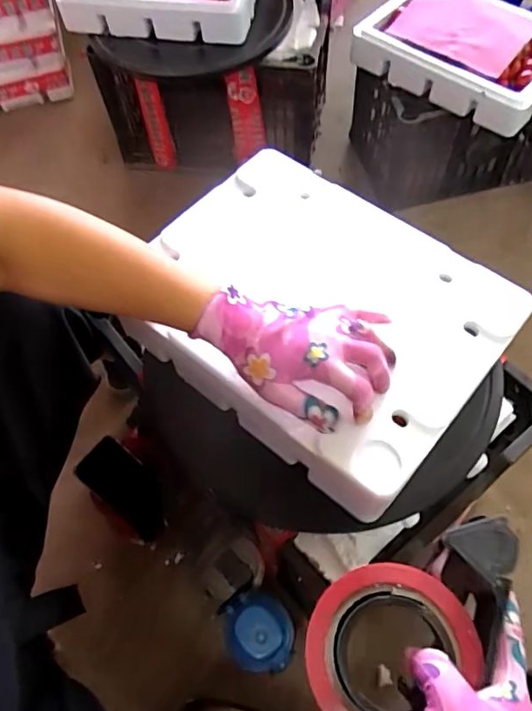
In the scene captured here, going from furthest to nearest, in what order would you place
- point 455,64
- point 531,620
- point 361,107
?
point 361,107, point 455,64, point 531,620

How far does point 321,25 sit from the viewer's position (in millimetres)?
1091

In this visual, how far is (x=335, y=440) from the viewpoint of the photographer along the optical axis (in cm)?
43.8

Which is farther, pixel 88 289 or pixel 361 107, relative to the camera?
pixel 361 107

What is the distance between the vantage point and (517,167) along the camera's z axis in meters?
1.158

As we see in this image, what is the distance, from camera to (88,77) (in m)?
1.381

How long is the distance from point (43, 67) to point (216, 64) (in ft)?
2.035

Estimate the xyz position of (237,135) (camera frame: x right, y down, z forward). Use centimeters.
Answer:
(-6.0, -46.4, 111.7)

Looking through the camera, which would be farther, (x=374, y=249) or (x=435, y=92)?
(x=435, y=92)

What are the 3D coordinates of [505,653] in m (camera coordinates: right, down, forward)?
(0.148, 0.185, 0.315)

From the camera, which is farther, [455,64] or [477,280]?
[455,64]

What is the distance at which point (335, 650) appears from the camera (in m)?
0.329

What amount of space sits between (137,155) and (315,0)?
50.3cm

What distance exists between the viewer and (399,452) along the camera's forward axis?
42.8 cm

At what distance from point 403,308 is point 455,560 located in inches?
9.61

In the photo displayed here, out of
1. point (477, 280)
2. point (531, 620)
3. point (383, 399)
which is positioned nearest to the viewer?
point (383, 399)

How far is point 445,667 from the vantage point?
0.302 m

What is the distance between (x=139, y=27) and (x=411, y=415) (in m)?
0.932

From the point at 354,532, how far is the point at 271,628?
0.151 m

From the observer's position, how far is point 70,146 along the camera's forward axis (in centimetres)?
146.4

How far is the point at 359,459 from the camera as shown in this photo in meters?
0.427

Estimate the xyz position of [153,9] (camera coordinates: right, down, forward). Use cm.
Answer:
(-20.4, -62.5, 96.4)

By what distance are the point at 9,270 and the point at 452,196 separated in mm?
1027
